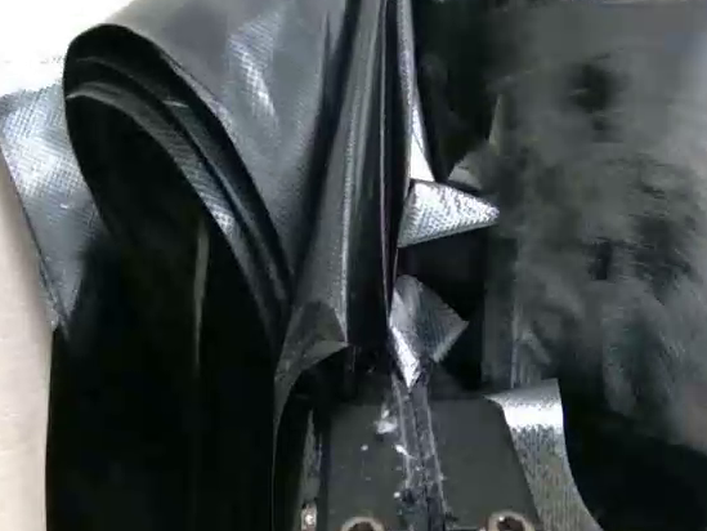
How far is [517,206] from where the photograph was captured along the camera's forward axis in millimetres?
121

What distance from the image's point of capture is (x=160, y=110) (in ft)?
0.346

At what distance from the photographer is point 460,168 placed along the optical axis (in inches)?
5.04

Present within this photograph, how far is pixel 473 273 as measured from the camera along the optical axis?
122 millimetres

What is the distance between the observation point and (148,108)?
0.106 m

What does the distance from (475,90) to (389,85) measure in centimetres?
1.9

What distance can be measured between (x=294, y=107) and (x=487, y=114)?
0.130 feet

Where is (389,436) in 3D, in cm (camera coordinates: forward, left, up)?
(9.5, -0.6, -2.0)

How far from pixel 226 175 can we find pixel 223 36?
0.019m

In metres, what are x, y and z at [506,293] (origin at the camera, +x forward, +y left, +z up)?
(0.119, -0.029, -0.004)

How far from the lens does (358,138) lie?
4.53 inches

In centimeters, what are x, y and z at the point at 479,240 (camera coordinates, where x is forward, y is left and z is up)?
(12.2, -2.4, 0.3)

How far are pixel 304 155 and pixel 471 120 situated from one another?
0.120 ft

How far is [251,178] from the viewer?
106 mm

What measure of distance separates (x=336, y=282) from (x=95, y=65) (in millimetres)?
50

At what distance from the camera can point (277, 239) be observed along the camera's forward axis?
0.109 metres

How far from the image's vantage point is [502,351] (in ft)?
0.385

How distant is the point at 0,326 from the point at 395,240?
13.0cm
